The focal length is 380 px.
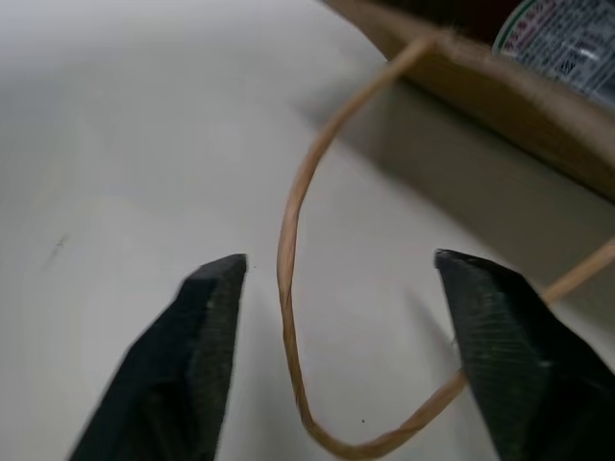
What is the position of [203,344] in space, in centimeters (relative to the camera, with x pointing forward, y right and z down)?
(6.5, -1.7, 2.0)

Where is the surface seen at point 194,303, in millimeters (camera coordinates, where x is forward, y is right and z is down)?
(72, -20, 14)

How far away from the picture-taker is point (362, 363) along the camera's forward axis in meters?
0.107

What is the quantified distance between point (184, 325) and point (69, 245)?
0.107 metres

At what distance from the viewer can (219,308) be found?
7.5 centimetres

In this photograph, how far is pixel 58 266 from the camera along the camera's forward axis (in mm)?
142

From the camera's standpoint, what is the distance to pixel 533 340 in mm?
62

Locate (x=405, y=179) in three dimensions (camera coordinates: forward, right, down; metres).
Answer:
(0.178, 0.048, -0.024)

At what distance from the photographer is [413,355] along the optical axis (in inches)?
4.50

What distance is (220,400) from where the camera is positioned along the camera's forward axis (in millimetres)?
74

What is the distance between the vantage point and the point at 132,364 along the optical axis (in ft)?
0.204

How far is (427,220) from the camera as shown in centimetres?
16.4

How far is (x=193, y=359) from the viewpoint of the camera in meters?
0.062
